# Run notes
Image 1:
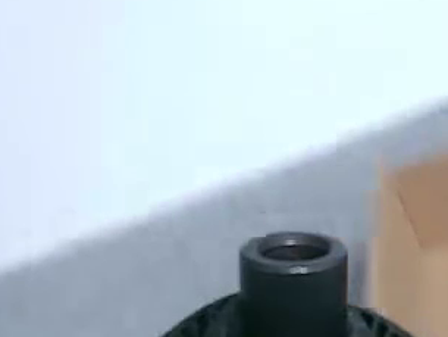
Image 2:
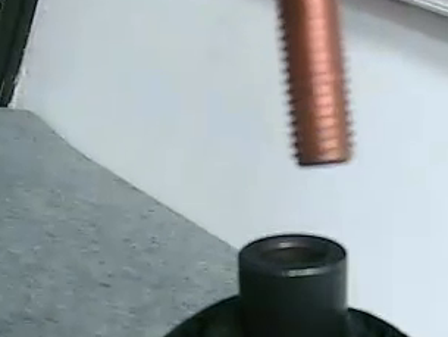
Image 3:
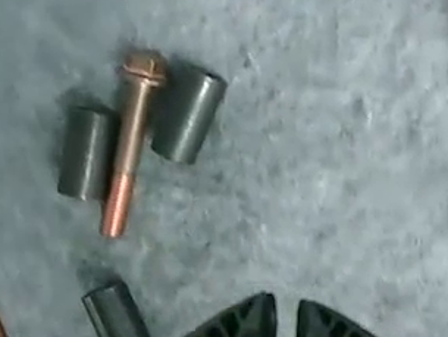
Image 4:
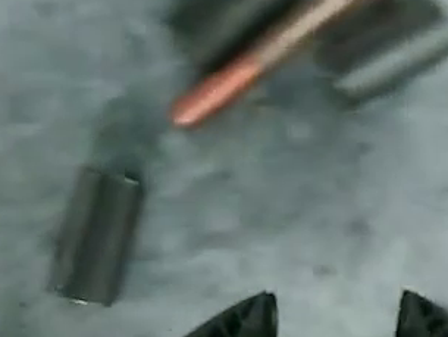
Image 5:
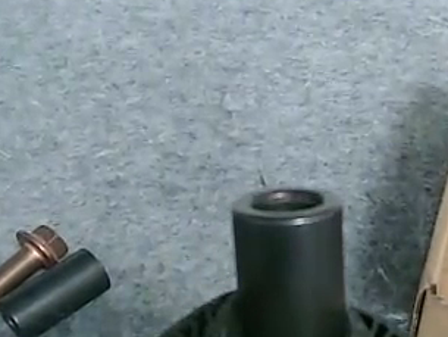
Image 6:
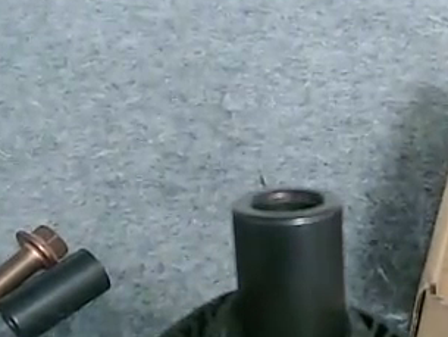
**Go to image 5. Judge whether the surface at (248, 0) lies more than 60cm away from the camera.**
No.

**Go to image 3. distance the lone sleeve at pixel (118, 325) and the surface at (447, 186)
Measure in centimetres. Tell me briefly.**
approx 14.1cm

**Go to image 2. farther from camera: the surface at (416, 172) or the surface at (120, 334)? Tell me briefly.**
It would be the surface at (416, 172).

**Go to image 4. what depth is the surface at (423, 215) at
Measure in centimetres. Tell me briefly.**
Looks like 17.1cm.

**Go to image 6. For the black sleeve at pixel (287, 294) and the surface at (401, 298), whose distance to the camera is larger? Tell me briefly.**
It would be the surface at (401, 298).

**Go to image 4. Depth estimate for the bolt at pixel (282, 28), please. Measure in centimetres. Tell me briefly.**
17.8cm, roughly.

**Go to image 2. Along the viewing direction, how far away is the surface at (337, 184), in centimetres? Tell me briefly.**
52.3cm from the camera.

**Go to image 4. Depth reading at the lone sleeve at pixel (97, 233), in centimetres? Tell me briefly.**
About 18.0cm.

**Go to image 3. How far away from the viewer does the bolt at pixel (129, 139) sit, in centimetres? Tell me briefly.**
About 26.0cm from the camera.

